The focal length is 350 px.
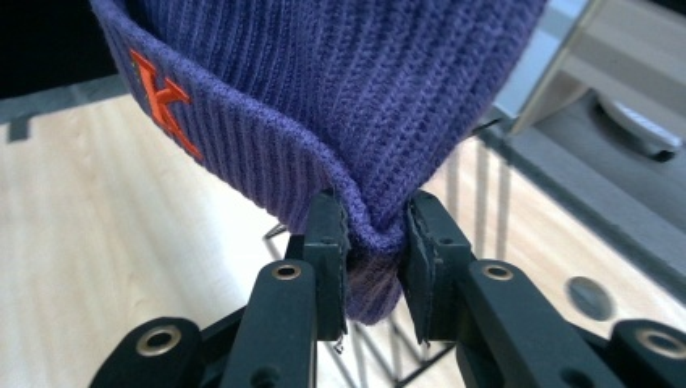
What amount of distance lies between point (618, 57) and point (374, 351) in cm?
127.8

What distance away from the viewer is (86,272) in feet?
1.079

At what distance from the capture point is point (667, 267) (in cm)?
111.7

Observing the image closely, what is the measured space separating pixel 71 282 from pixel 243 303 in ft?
0.520

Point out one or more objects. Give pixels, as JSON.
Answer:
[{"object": "wire stand", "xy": [486, 125]}, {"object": "beanie", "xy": [324, 89]}]

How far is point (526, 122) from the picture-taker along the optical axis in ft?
4.756

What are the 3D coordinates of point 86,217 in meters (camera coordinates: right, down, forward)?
(-0.267, 0.025, 0.365)

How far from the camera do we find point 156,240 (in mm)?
357

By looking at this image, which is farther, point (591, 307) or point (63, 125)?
point (63, 125)

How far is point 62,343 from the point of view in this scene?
289mm

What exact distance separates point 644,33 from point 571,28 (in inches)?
7.62

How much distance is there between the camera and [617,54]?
1.093 m

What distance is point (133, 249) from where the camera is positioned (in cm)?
34.8

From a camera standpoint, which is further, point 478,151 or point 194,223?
point 478,151

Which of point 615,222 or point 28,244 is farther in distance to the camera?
point 615,222

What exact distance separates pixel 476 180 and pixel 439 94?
1.392ft

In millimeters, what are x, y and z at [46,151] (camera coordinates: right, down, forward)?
(-351, -50, 414)

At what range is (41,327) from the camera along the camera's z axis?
29.5 centimetres
